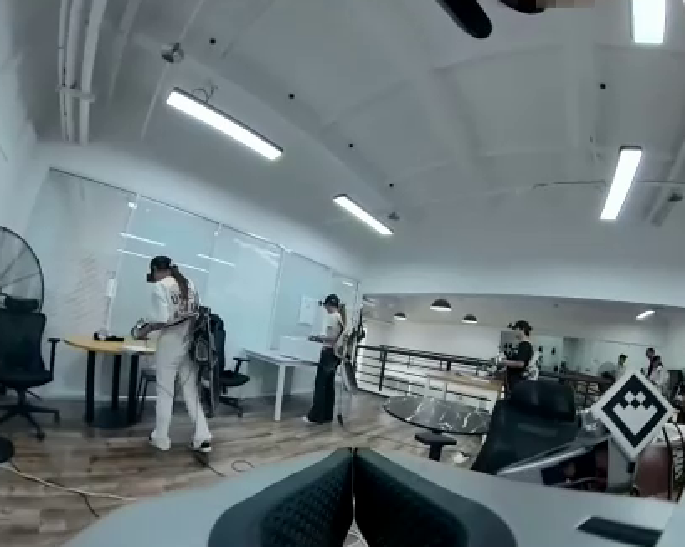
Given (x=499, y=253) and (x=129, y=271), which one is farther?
(x=499, y=253)

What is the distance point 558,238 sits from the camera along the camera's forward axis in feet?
13.246

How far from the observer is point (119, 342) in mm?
2194

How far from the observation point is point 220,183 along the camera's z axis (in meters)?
4.002

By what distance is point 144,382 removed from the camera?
262.4 cm

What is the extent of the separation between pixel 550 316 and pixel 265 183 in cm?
728.4

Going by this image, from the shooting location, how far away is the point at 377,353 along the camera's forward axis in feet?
20.203

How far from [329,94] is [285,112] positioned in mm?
655

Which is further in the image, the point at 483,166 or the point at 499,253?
the point at 499,253

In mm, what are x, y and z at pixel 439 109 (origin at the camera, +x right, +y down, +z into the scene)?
(1295, -2327, 3203)

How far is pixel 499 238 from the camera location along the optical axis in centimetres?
481.5

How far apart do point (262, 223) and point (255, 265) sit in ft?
2.594

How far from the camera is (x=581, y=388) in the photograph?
390.4 cm

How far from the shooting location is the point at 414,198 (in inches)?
210.04

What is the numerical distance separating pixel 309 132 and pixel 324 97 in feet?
1.883

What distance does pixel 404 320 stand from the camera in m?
6.831

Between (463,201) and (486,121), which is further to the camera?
(463,201)

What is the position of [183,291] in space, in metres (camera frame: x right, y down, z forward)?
(-1.293, 0.106, 1.881)

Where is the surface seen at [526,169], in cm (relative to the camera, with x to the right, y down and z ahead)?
(299.7, -186.4, 362.8)

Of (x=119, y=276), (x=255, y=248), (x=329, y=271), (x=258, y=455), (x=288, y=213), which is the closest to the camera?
(x=258, y=455)

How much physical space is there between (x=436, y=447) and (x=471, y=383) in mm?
3085

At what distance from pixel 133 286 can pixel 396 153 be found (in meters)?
4.493

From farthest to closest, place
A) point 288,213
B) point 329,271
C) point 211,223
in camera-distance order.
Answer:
point 329,271 > point 288,213 > point 211,223
